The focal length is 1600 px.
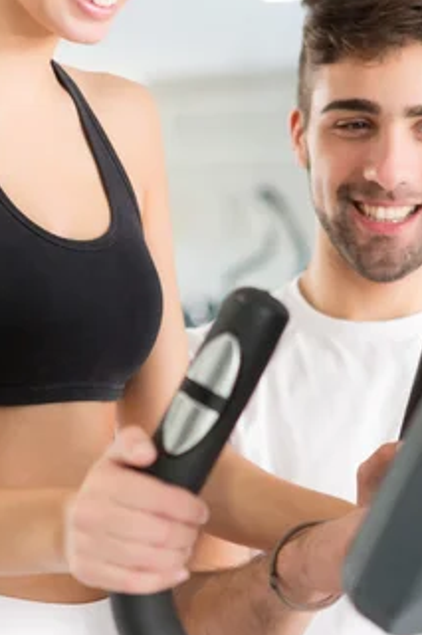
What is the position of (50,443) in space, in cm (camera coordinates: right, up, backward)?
(-13, -10, -132)

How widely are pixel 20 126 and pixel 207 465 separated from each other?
2.17 ft

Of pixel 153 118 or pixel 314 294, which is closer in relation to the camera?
pixel 153 118

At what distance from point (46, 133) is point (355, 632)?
0.67 meters

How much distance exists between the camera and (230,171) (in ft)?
12.0

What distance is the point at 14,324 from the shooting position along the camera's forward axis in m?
1.27

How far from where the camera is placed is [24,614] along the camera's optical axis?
1.31 m

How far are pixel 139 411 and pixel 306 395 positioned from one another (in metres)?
0.36

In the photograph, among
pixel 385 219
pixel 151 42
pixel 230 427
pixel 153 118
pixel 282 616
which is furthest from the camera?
pixel 151 42

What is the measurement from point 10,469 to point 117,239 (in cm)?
21

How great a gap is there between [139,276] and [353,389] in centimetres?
51

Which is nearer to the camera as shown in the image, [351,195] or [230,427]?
[230,427]

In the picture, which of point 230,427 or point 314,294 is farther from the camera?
point 314,294

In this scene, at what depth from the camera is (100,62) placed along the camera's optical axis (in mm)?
3288

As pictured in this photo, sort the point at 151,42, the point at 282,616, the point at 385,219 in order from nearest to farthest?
the point at 282,616 < the point at 385,219 < the point at 151,42

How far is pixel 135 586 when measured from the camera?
784mm

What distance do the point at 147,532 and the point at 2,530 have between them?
261 mm

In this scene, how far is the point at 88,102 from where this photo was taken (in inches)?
58.0

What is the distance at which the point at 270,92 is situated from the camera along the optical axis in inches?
150

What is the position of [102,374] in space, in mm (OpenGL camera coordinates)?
(-92, -48, -1355)

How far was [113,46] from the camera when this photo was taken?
3346 mm

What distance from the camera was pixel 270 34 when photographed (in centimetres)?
378

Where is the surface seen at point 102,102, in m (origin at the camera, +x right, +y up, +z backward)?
(-0.10, 0.20, -1.49)
